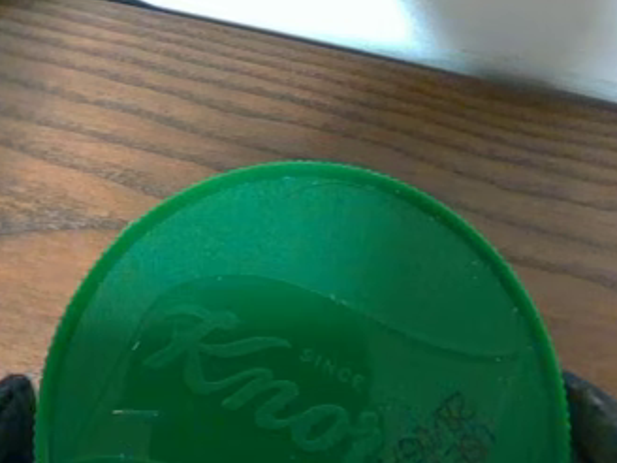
How far would I have to move to get from the green lid seen at 303,337 to the surface at 399,76 in a straight line in cm? A rough figure will do. Say it as you would aloud.
Twelve centimetres
What is the distance between the camera and the green lid seen at 303,337 in cm? A rough figure will do. Say it as you would aloud.
Eight centimetres
Could you estimate how far the surface at 401,113 is from the camera in cm? A rough figure will do. Say it as you would aloud.
Eighteen centimetres
Can you tell me which is farther away, the surface at 399,76 or the surface at 322,458?
The surface at 399,76
What's the depth to the surface at 300,207 in cm? A rough figure will do. Say it as you would aloud.
Eight centimetres
